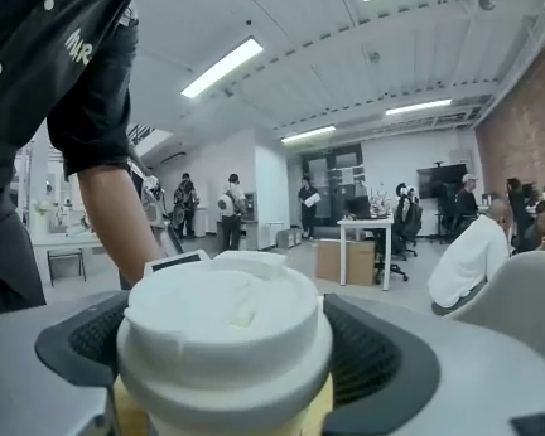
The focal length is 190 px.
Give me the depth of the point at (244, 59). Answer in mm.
~1595mm
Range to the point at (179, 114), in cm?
~308.8cm
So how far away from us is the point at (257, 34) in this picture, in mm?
~1628mm
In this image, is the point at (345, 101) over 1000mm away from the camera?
Yes
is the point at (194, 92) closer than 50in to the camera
No
